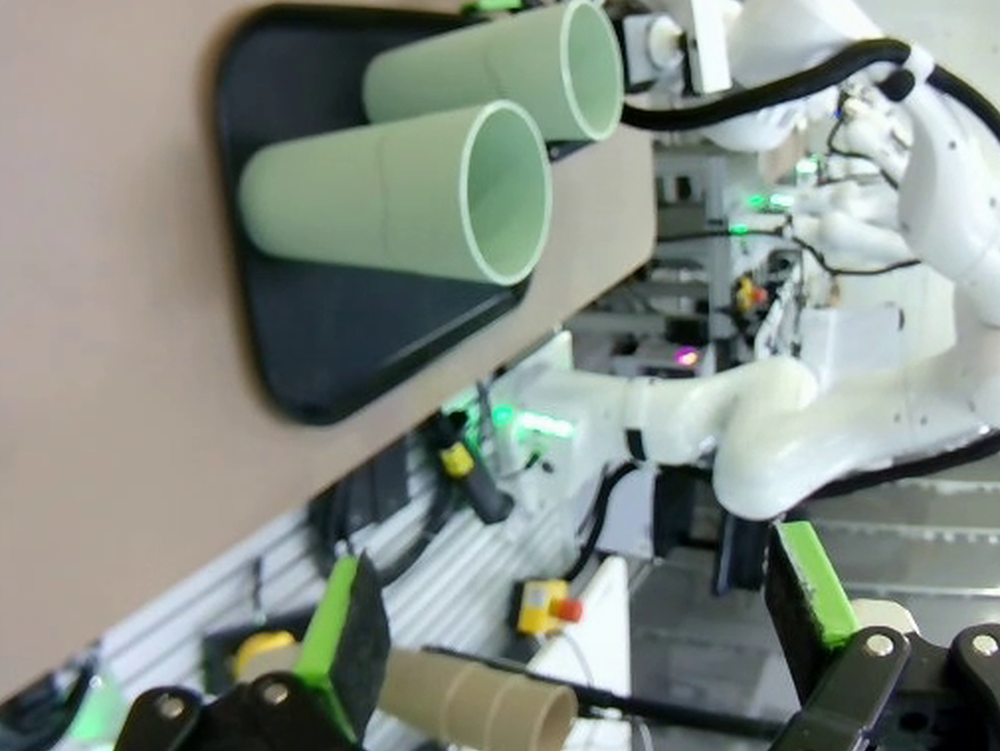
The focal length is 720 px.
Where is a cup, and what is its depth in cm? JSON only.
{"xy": [442, 193], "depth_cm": 30.6}
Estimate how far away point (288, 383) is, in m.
0.426
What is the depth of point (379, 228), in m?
0.335
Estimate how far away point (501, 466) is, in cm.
92.2
